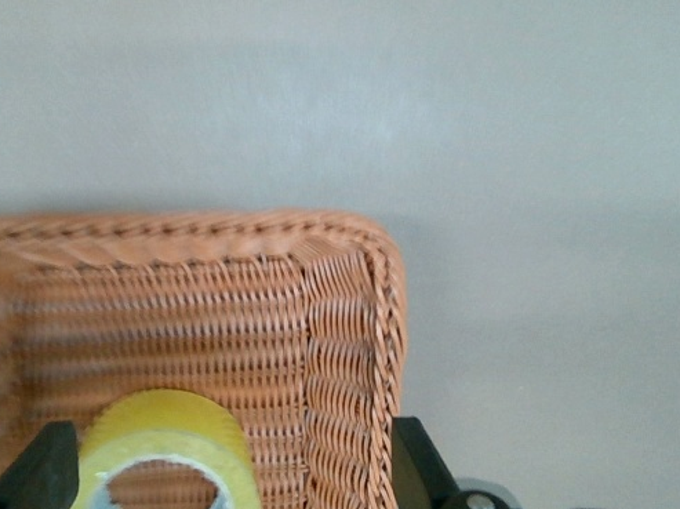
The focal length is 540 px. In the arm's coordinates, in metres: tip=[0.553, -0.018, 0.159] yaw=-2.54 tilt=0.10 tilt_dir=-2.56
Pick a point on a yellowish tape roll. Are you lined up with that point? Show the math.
Yellowish tape roll: pixel (173, 425)
Going straight down, the gripper lands at: (223, 306)
Error right in the picture ≈ -0.029 m
Error up in the picture ≈ -0.053 m
Picture right, in the arm's axes = (cos(yaw), sin(yaw)) = (cos(-2.54), sin(-2.54)) = (-0.824, -0.566)
Picture up, in the arm's axes = (-sin(yaw), cos(yaw)) = (0.566, -0.824)
Move = error right × picture right + error up × picture up = -0.029 × (-0.824, -0.566) + (-0.053) × (0.566, -0.824) = (-0.006, 0.060) m
Target = tip + move = (0.553, -0.018) + (-0.006, 0.060) = (0.547, 0.042) m
Distance to move = √((-0.006)² + 0.060²) = 0.060 m
Lined up (within 0.02 m)? 0.060 ≥ 0.02, so no
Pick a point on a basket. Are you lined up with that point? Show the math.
Basket: pixel (32, 320)
Going straight down, the gripper lands at: (223, 306)
Error right in the picture ≈ -0.109 m
Error up in the picture ≈ -0.004 m
Picture right, in the arm's axes = (cos(yaw), sin(yaw)) = (cos(-2.54), sin(-2.54)) = (-0.824, -0.566)
Picture up, in the arm's axes = (-sin(yaw), cos(yaw)) = (0.566, -0.824)
Move = error right × picture right + error up × picture up = -0.109 × (-0.824, -0.566) + (-0.004) × (0.566, -0.824) = (0.088, 0.065) m
Target = tip + move = (0.553, -0.018) + (0.088, 0.065) = (0.641, 0.047) m
Distance to move = √(0.088² + 0.065²) = 0.109 m
Lined up (within 0.02 m)? 0.109 ≥ 0.02, so no
